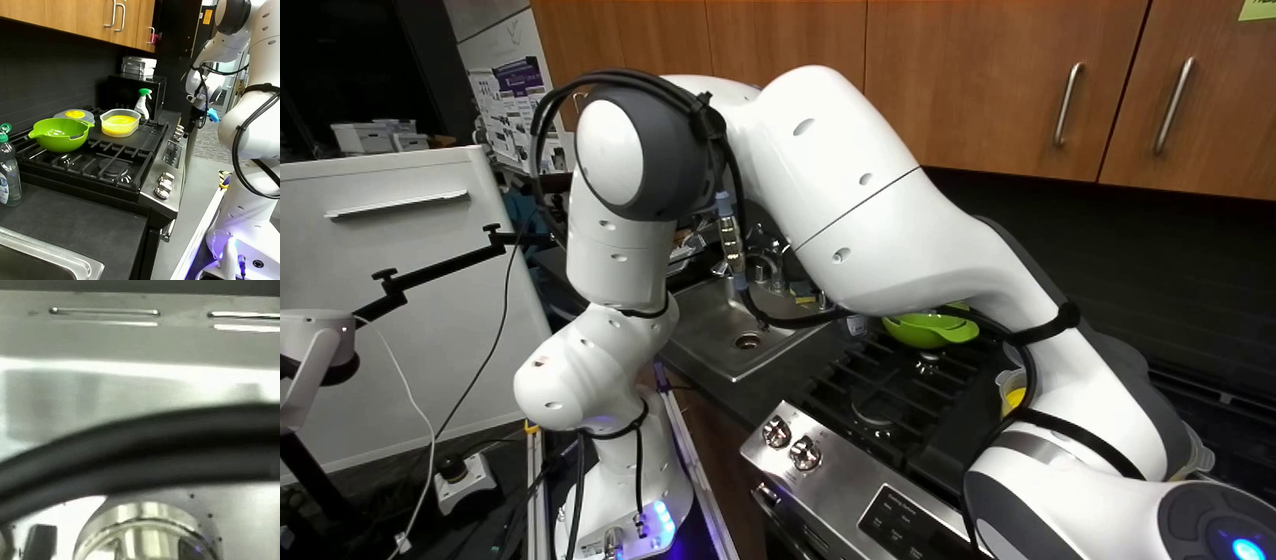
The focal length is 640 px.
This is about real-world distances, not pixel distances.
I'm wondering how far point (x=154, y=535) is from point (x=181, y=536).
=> 8 mm
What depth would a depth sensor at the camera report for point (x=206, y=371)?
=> 200 mm
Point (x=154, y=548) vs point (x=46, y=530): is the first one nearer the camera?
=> no
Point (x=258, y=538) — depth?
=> 215 mm
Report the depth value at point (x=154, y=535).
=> 195 mm
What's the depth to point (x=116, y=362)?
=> 200 mm
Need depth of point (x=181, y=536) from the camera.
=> 196 mm
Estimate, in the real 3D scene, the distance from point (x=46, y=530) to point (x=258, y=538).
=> 91 mm
